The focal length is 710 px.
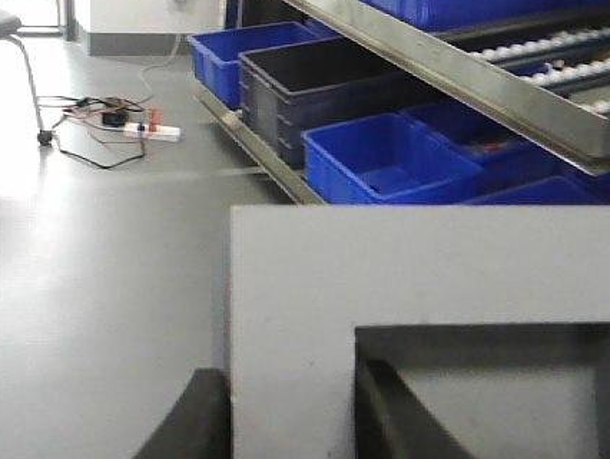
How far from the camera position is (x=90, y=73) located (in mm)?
3217

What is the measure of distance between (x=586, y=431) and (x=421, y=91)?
6.913 feet

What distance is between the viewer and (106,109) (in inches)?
111.08

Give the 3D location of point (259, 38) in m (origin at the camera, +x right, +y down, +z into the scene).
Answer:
(-0.170, -0.721, 2.672)

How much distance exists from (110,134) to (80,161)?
261 mm

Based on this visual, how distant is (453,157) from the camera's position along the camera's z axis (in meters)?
1.901

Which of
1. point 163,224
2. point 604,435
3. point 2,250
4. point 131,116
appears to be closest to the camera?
point 604,435

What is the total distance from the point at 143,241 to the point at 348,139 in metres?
0.672

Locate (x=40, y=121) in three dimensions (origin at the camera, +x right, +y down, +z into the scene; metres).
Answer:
(-0.947, -0.388, 2.524)

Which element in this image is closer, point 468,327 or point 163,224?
point 468,327

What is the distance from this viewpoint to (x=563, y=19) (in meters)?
1.624

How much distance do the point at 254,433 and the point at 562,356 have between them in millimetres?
69

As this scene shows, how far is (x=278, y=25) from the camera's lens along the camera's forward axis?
268.8 cm

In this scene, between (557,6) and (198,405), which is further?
(557,6)

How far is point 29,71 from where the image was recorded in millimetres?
2489

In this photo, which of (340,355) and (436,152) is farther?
(436,152)

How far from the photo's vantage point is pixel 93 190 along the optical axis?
230.9 cm

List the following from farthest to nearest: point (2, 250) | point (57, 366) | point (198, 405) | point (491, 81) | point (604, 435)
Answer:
point (2, 250), point (57, 366), point (491, 81), point (604, 435), point (198, 405)

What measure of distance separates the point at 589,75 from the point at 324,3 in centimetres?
74.9

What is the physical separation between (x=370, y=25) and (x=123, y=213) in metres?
0.992

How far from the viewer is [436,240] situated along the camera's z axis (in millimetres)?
121

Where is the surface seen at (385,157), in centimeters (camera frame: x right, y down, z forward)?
(24.5, -21.9, 214.9)

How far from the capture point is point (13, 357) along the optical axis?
5.224ft
